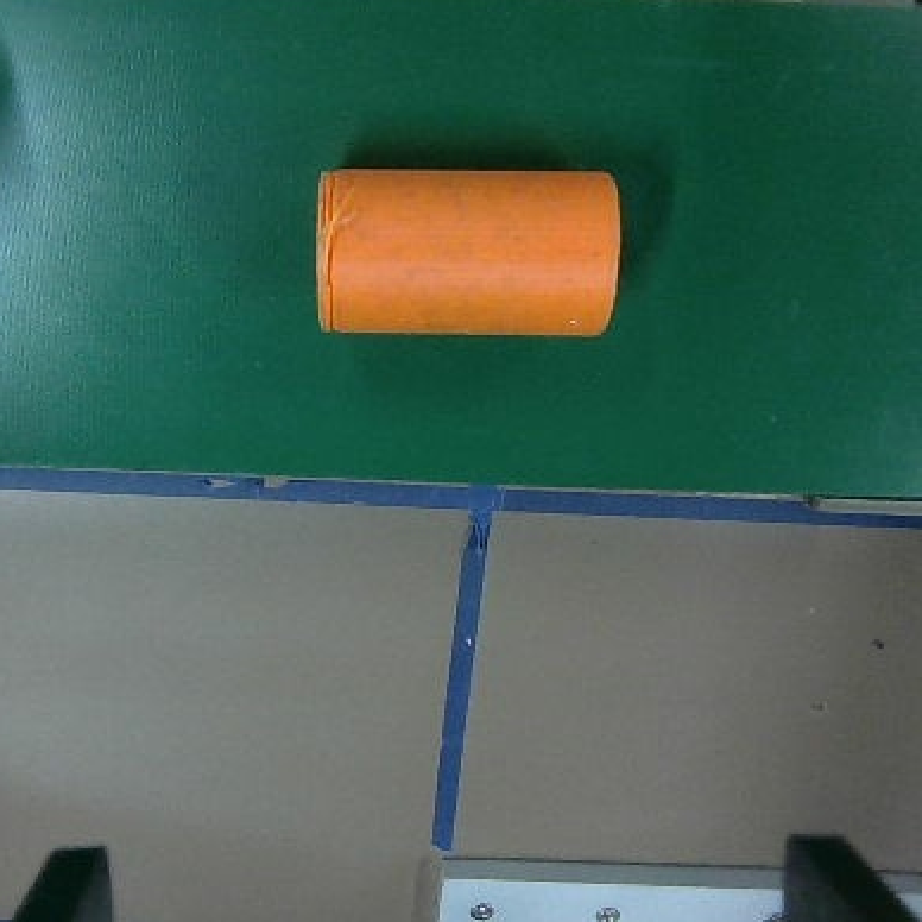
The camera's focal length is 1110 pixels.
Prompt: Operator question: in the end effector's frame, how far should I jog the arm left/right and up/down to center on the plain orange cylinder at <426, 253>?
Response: Right by 5 millimeters and up by 99 millimeters.

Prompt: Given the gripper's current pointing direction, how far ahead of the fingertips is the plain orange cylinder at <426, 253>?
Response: 138 millimeters.

